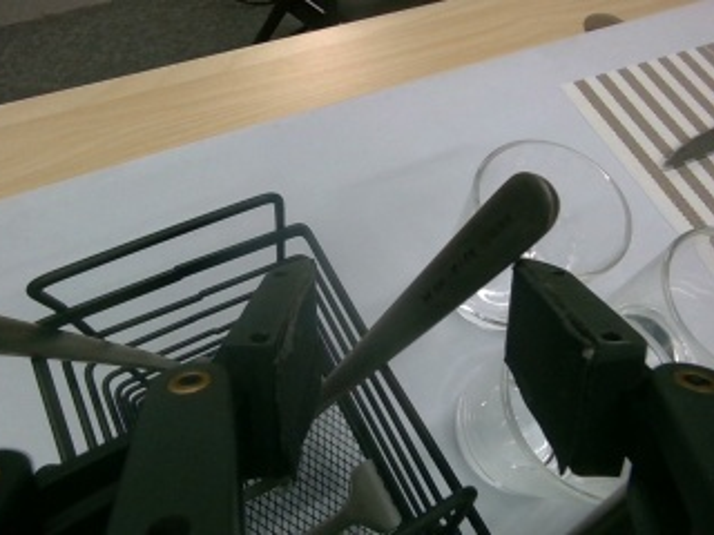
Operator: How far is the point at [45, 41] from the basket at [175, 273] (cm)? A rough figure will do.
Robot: roughly 142 cm
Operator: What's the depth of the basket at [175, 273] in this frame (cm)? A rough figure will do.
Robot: roughly 14 cm
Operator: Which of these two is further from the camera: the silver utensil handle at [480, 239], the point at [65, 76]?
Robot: the point at [65, 76]
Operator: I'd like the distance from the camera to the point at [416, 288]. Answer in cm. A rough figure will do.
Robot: roughly 11 cm
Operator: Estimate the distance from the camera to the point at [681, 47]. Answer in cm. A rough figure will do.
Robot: roughly 41 cm
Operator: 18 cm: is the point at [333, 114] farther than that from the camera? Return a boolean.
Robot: true
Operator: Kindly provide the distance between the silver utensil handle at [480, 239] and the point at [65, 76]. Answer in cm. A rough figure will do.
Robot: roughly 137 cm
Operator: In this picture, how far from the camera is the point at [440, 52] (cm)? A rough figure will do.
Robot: roughly 40 cm
